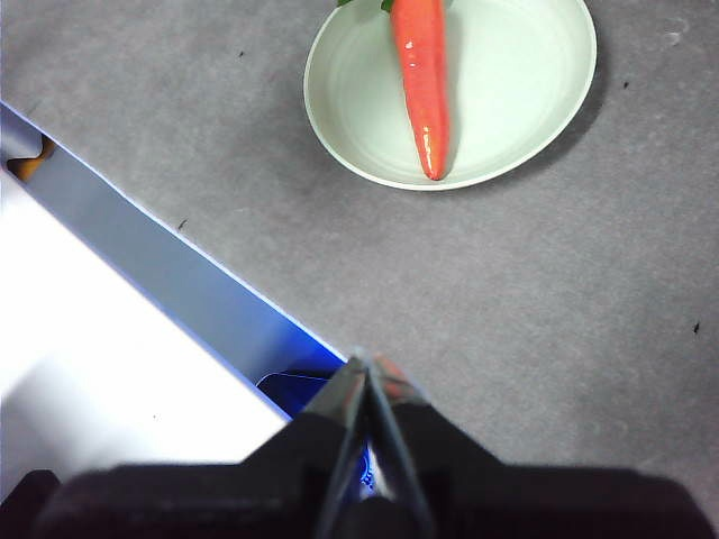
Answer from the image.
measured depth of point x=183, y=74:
0.437 m.
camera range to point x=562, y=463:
0.275 m.
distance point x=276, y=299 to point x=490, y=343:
0.145 m.
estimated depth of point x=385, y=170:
0.353 m.
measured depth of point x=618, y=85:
0.336 m.
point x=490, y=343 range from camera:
0.305 m.
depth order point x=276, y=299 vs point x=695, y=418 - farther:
Point x=276, y=299.
